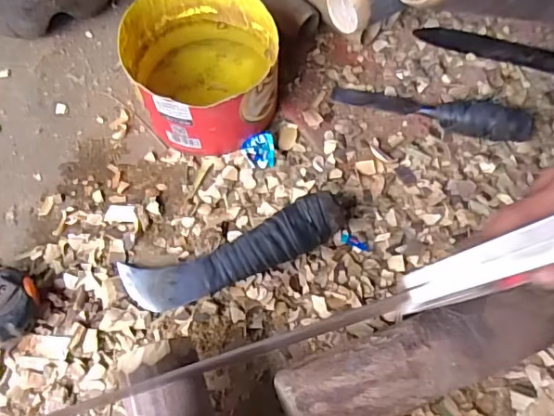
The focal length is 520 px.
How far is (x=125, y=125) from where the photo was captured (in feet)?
1.796

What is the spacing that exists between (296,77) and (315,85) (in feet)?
0.077

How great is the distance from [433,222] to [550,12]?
0.205 metres

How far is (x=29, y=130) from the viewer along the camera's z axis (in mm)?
543

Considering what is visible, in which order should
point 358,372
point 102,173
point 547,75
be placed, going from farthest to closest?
point 547,75, point 102,173, point 358,372

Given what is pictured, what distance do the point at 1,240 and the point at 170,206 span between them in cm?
16.3

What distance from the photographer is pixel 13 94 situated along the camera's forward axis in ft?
1.849

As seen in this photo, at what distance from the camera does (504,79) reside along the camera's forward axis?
57.8 centimetres

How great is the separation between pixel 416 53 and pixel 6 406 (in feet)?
1.739

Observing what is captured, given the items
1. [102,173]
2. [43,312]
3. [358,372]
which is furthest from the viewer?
[102,173]

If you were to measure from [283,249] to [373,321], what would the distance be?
9.9cm

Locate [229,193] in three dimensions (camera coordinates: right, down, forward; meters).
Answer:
(-0.047, -0.014, 0.517)

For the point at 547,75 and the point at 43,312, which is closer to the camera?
the point at 43,312

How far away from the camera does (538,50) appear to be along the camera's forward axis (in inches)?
22.80

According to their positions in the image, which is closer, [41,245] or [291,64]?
[41,245]

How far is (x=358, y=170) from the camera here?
52.6 cm

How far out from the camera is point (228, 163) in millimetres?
528

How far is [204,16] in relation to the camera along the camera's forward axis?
21.55 inches

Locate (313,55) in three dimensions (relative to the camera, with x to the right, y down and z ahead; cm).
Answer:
(4.1, -17.3, 58.4)

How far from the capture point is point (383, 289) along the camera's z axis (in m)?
0.469

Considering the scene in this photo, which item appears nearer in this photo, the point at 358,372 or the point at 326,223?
the point at 358,372

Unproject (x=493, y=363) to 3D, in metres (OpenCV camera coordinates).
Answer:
(0.162, 0.116, 0.402)

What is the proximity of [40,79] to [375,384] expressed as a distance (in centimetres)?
47.3
